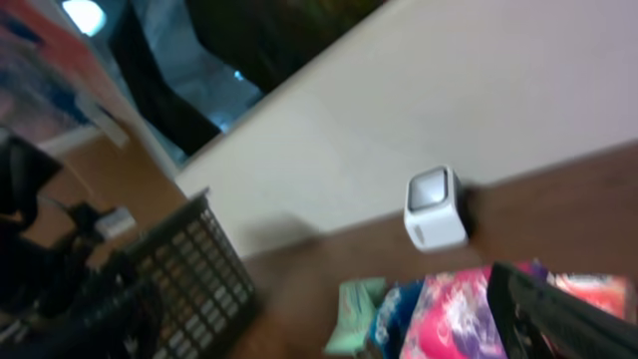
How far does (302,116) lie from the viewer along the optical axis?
70.8 centimetres

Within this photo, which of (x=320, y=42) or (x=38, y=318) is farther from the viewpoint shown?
(x=320, y=42)

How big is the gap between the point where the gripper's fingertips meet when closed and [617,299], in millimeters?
301

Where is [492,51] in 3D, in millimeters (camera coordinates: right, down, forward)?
(268, -192, 486)

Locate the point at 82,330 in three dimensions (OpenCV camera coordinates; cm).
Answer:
(-4.8, 3.1, 6.6)

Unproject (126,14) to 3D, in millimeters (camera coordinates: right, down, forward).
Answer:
(-526, -453, 886)

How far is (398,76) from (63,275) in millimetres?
537

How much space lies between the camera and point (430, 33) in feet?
1.689

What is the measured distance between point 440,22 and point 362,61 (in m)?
0.142

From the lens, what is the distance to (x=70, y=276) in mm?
280

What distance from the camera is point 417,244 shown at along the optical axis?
52.3 centimetres

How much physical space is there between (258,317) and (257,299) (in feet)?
0.248

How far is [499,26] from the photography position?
0.467 metres

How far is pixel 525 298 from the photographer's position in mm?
74

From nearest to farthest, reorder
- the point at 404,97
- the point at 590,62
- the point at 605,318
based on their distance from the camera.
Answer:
the point at 605,318 < the point at 590,62 < the point at 404,97

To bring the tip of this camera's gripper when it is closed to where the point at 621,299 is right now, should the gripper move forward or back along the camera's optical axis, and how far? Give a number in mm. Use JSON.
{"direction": "forward", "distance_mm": 163}

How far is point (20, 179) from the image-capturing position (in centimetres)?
26.5

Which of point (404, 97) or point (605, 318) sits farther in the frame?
point (404, 97)

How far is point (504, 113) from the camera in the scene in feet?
1.699

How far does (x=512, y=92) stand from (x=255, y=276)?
708 mm

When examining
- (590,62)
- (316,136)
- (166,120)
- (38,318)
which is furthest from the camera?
(166,120)

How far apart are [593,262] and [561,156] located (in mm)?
235

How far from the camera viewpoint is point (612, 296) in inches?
10.32

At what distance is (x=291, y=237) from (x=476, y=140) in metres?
0.559

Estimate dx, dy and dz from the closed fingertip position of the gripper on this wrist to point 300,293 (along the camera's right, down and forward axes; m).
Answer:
(-0.031, 0.194, 0.545)

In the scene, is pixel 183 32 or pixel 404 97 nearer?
pixel 404 97

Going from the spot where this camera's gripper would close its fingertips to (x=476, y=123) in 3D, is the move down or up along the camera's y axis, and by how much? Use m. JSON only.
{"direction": "up", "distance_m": 0.128}
